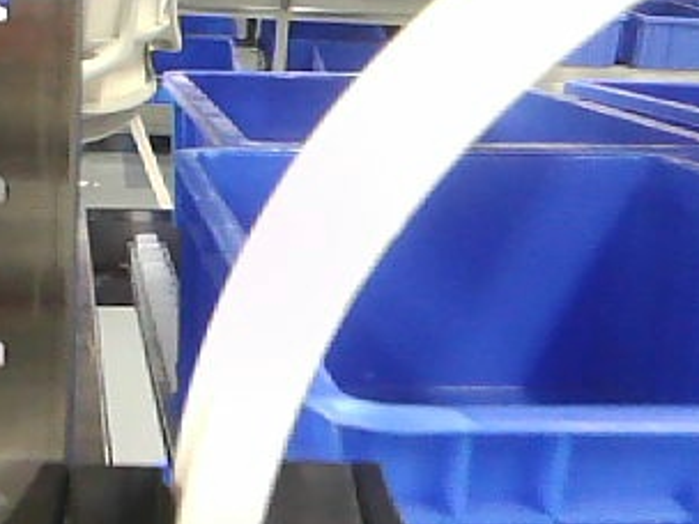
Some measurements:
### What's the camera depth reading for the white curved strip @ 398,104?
The depth is 10.2 cm.

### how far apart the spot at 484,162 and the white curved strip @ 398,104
Around 61.1 cm, point to point.

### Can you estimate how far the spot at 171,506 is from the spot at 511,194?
62.7 cm or so.

